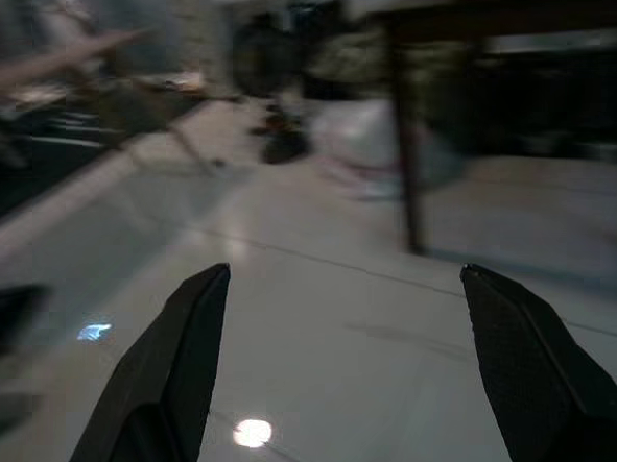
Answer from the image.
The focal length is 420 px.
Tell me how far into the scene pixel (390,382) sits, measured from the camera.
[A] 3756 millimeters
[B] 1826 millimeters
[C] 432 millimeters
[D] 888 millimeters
[D]
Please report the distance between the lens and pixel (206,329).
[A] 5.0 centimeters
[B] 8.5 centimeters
[B]
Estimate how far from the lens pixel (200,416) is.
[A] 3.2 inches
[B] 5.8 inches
[A]
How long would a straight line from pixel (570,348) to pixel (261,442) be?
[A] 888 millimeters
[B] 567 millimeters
[A]
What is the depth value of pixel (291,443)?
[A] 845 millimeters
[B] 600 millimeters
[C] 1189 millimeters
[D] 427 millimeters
[A]
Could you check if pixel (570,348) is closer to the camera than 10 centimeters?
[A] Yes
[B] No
[A]
